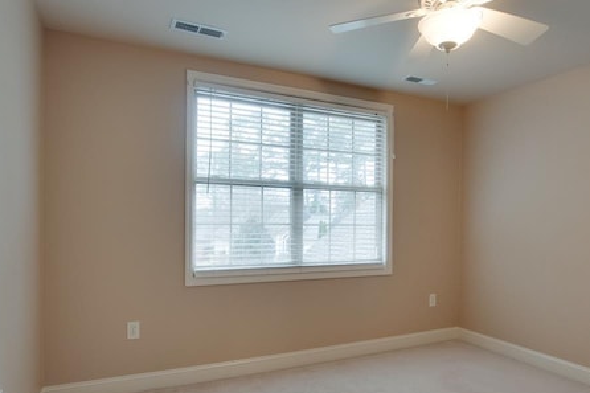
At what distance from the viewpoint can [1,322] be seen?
1.80 m

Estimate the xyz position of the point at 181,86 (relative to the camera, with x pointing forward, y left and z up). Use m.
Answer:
(3.09, 0.83, 0.80)

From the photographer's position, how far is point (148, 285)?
289 cm

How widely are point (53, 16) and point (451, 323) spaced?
419 centimetres

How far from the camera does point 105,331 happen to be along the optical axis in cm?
275

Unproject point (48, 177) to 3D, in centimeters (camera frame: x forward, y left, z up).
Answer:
(270, 160, 11)

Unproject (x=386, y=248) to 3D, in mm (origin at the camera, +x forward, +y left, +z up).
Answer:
(3762, -879, -500)

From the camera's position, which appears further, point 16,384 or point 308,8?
point 308,8

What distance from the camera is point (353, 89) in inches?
147

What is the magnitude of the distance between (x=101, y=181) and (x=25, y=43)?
0.90m

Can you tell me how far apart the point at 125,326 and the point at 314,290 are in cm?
149

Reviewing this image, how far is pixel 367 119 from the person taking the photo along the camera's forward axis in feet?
12.4

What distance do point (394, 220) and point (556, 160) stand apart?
56.0 inches

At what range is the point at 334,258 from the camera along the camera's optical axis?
11.6 ft

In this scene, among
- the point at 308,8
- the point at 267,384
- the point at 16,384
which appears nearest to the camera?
the point at 16,384

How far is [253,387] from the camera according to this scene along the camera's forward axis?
2.85m

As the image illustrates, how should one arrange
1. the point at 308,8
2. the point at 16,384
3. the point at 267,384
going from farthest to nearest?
the point at 267,384, the point at 308,8, the point at 16,384

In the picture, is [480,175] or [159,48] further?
[480,175]

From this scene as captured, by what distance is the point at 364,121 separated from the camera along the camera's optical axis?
12.4ft

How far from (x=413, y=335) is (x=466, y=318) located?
0.64 meters

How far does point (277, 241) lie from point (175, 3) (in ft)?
5.90

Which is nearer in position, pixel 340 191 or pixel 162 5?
pixel 162 5

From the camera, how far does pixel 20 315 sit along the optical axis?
82.8 inches
